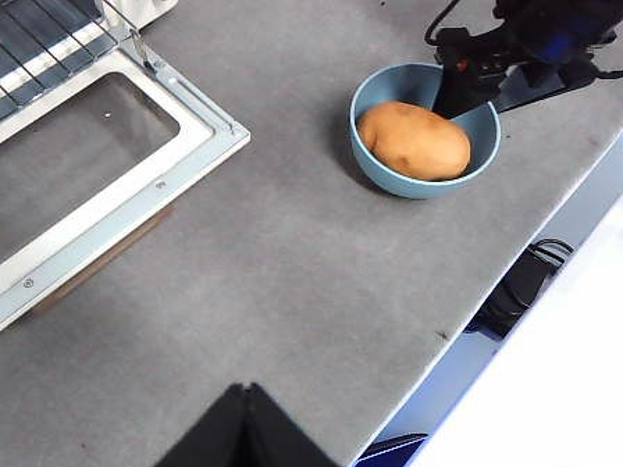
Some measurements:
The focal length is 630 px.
How much further along its pointing direction must the tool tip go to reach the level of the potato at pixel 416,139?

15.9 inches.

Is the potato at pixel 416,139 further left than the gripper is?

No.

